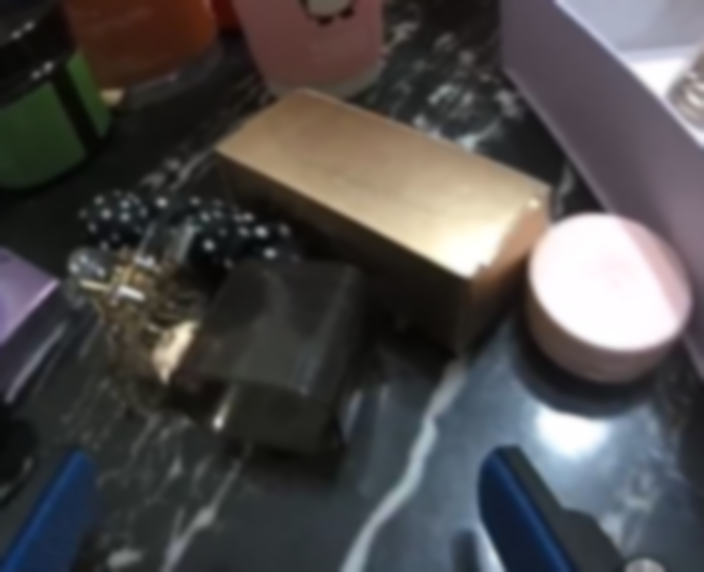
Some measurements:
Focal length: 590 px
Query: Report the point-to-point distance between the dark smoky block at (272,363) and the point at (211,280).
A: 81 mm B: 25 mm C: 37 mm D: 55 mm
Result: D: 55 mm
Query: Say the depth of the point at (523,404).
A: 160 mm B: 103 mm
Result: A: 160 mm
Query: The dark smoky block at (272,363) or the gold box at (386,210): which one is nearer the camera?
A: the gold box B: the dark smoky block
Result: B: the dark smoky block
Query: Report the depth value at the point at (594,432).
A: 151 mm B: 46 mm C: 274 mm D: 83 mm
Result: A: 151 mm
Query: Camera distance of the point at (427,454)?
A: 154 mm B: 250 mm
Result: A: 154 mm
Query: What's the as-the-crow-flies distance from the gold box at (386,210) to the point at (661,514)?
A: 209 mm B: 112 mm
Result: B: 112 mm
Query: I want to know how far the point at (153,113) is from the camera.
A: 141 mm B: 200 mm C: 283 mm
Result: C: 283 mm
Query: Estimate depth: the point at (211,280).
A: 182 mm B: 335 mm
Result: A: 182 mm
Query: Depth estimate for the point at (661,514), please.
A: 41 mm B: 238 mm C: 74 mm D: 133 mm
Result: D: 133 mm
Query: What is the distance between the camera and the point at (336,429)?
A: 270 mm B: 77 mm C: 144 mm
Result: C: 144 mm
